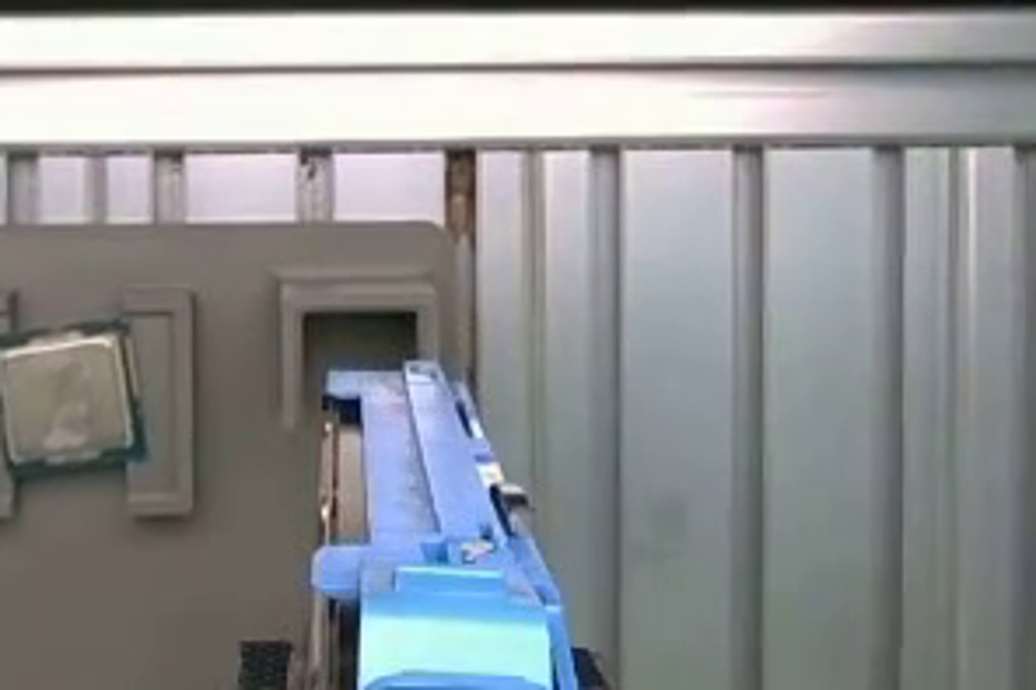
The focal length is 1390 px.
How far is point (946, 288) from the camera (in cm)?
38.7
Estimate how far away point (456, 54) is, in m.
0.381
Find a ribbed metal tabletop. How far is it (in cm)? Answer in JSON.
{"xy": [978, 464], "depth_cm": 38.9}
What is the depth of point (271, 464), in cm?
37.0
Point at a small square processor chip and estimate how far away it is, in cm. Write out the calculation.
Location: (64, 397)
Endpoints: (59, 330), (77, 465)
Size in pixels = √((77 - 59)² + (465 - 330)²) = 136 px
True size ≈ 3.6 cm
Depth = focal length · true size / size in pixels = 1390 · 3.6 / 136 = 36.8 cm
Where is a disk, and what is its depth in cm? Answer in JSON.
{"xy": [418, 478], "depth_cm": 18.0}
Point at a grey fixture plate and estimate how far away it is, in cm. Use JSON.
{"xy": [75, 670], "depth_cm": 37.0}
